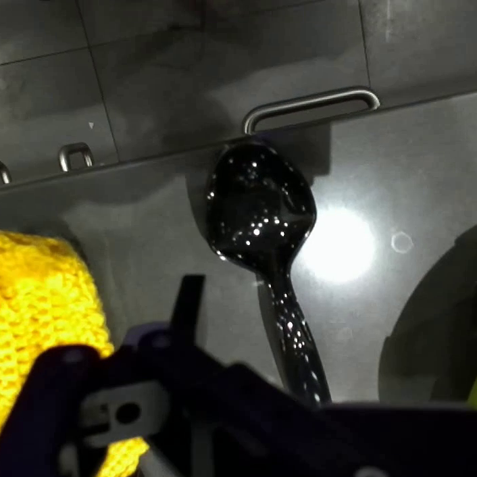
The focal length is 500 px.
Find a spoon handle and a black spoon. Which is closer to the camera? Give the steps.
Spoon handle: at (299, 362), depth ≈ 26.5 cm
Black spoon: at (260, 218), depth ≈ 23.5 cm
Comparison: 23.5 < 26.5
Answer: black spoon
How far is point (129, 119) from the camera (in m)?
1.067
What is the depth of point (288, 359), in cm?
26.6
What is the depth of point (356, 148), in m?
0.262
